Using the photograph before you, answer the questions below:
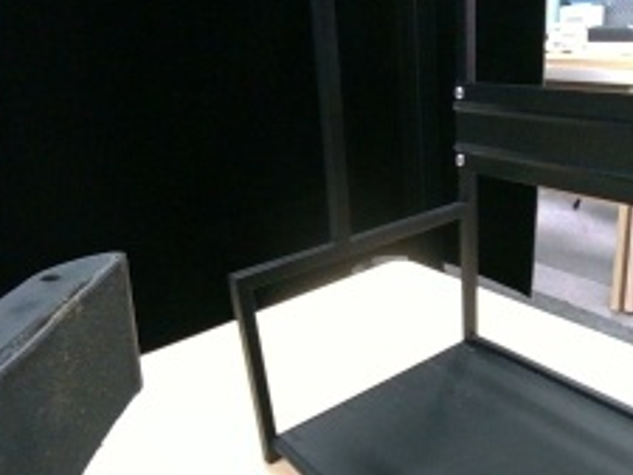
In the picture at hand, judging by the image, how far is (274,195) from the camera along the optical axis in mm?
1529

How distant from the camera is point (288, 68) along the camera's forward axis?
1474mm

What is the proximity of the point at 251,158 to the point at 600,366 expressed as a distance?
1.118 meters

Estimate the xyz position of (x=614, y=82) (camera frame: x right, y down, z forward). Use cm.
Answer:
(80.8, -41.9, 157.9)

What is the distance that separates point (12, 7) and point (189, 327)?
0.765m

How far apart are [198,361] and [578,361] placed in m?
0.316

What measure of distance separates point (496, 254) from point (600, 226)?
1.281 m

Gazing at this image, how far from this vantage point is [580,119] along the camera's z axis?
1.140ft

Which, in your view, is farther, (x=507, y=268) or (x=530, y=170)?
(x=507, y=268)

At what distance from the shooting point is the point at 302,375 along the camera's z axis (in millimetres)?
499

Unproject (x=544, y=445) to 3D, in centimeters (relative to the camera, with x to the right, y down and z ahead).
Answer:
(14.2, 13.0, 36.9)

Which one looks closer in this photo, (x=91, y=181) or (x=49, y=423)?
(x=49, y=423)

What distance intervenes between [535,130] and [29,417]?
0.361 m

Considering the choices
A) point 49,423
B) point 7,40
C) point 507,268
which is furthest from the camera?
point 507,268

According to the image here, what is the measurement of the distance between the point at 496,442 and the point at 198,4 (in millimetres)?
1187

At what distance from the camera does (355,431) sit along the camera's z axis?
0.406m

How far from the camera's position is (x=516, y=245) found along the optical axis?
1.403 meters

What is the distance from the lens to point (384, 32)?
1390 mm

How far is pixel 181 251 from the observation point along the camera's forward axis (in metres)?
1.433

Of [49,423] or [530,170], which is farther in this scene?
[530,170]

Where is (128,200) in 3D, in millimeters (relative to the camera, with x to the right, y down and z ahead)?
(-392, -78, 1329)

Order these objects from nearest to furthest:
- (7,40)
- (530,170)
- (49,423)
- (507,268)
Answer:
1. (49,423)
2. (530,170)
3. (7,40)
4. (507,268)

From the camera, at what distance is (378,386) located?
45.0 cm
